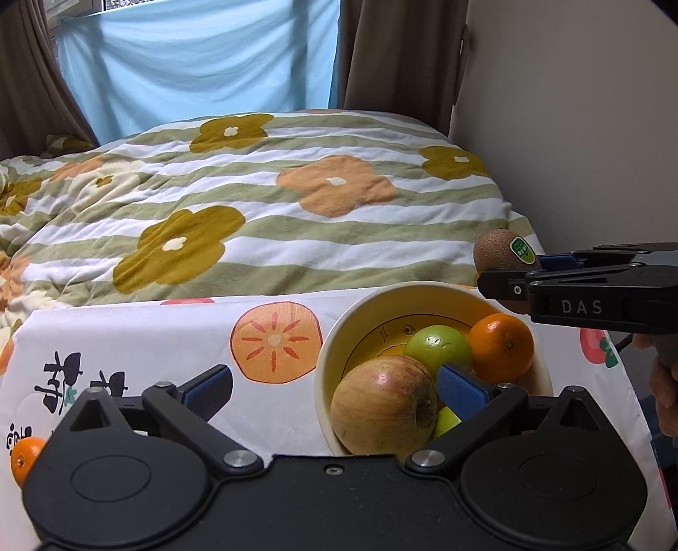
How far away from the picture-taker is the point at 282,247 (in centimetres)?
59.8

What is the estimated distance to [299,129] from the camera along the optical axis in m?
0.954

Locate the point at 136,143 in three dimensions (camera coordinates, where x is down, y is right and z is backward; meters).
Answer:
(-0.489, -0.722, -0.907)

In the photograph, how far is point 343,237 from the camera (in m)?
0.645

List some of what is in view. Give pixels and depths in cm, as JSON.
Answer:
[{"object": "yellow bowl", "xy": [425, 293], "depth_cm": 28.4}, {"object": "fruit-print cloth", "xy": [169, 340], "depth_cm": 26.2}, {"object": "orange", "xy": [502, 344], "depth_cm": 22.0}, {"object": "striped flowered quilt", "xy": [276, 203], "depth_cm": 69.4}, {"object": "green fruit", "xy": [438, 344], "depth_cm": 21.9}, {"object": "reddish apple", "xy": [382, 408], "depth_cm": 16.7}]

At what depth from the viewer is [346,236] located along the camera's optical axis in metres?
0.646

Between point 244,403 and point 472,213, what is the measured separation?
67.1cm

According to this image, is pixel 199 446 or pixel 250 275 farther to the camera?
pixel 250 275

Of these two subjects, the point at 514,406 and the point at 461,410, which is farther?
the point at 461,410

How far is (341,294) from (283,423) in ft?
0.468

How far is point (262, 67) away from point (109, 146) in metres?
0.721

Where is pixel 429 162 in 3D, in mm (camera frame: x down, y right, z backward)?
(-343, 272, -891)

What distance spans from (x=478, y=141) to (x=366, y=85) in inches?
20.14

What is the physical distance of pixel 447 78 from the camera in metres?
1.103

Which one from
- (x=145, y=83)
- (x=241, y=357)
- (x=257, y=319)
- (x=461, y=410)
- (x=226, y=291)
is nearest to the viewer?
(x=461, y=410)

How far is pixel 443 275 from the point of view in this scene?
581mm

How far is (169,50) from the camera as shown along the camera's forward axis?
97.2 centimetres

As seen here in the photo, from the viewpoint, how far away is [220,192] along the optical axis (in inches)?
28.20
